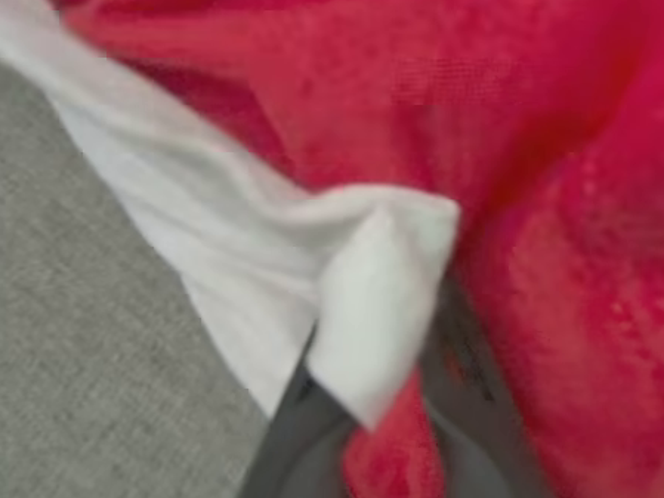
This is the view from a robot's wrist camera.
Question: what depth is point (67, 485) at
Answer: 121 millimeters.

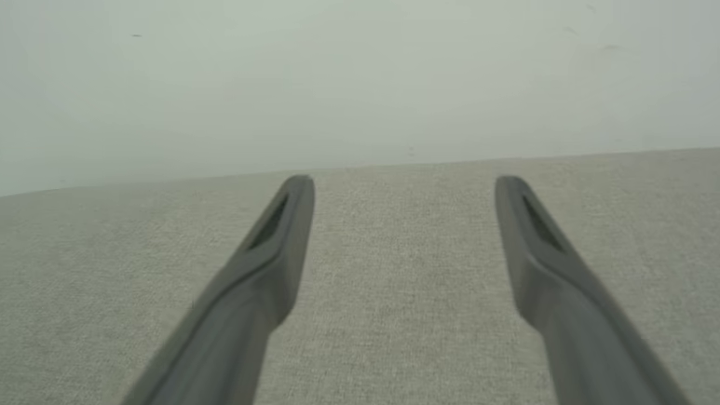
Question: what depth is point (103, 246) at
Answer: 454 millimeters.

